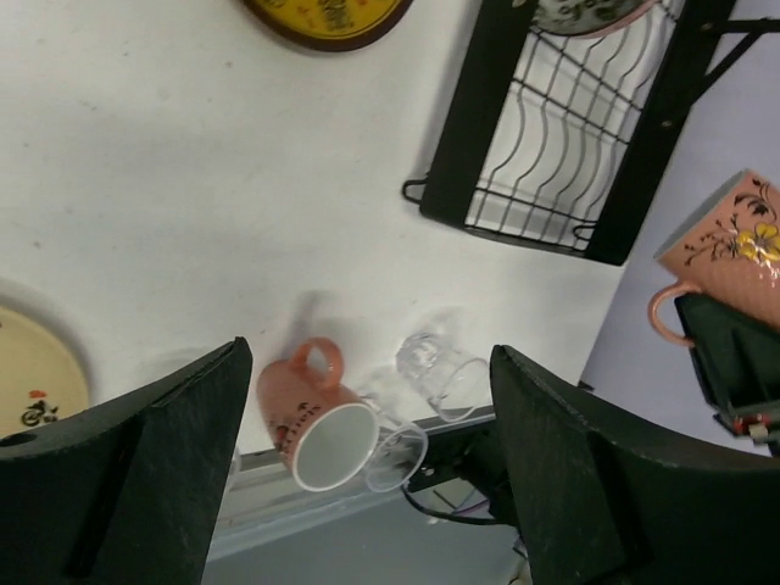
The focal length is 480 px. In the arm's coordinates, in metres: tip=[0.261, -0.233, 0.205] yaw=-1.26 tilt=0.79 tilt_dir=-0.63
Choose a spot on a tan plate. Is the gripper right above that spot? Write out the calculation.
Tan plate: pixel (42, 374)
Going straight down, the gripper lands at: (175, 213)
Error right in the image ≈ -0.089 m
Error up in the image ≈ -0.077 m
Image right, in the arm's axes = (cos(yaw), sin(yaw)) = (cos(-1.26), sin(-1.26)) = (0.306, -0.952)
Image up, in the arm's axes = (-sin(yaw), cos(yaw)) = (0.952, 0.306)
Move = error right × image right + error up × image up = -0.089 × (0.306, -0.952) + (-0.077) × (0.952, 0.306) = (-0.101, 0.061) m
Goal = tip + move = (0.261, -0.233) + (-0.101, 0.061) = (0.160, -0.172) m
Length of the move = √((-0.101)² + 0.061²) = 0.118 m
Lined up (within 0.02 m)? 0.118 ≥ 0.02, so no
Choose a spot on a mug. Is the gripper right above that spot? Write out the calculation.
Mug: pixel (326, 445)
Going straight down, the gripper lands at: (175, 213)
Error right in the image ≈ 0.056 m
Error up in the image ≈ -0.166 m
Image right, in the arm's axes = (cos(yaw), sin(yaw)) = (cos(-1.26), sin(-1.26)) = (0.306, -0.952)
Image up, in the arm's axes = (-sin(yaw), cos(yaw)) = (0.952, 0.306)
Move = error right × image right + error up × image up = 0.056 × (0.306, -0.952) + (-0.166) × (0.952, 0.306) = (-0.141, -0.104) m
Goal = tip + move = (0.261, -0.233) + (-0.141, -0.104) = (0.120, -0.337) m
Length of the move = √((-0.141)² + (-0.104)²) = 0.175 m
Lined up (within 0.02 m)? 0.175 ≥ 0.02, so no
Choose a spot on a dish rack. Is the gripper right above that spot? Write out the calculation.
Dish rack: pixel (562, 131)
Going straight down, the gripper lands at: (175, 213)
Error right in the image ≈ 0.360 m
Error up in the image ≈ 0.026 m
Image right, in the arm's axes = (cos(yaw), sin(yaw)) = (cos(-1.26), sin(-1.26)) = (0.306, -0.952)
Image up, in the arm's axes = (-sin(yaw), cos(yaw)) = (0.952, 0.306)
Move = error right × image right + error up × image up = 0.360 × (0.306, -0.952) + 0.026 × (0.952, 0.306) = (0.135, -0.335) m
Goal = tip + move = (0.261, -0.233) + (0.135, -0.335) = (0.396, -0.568) m
Length of the move = √(0.135² + (-0.335)²) = 0.361 m
Lined up (within 0.02 m)? 0.361 ≥ 0.02, so no
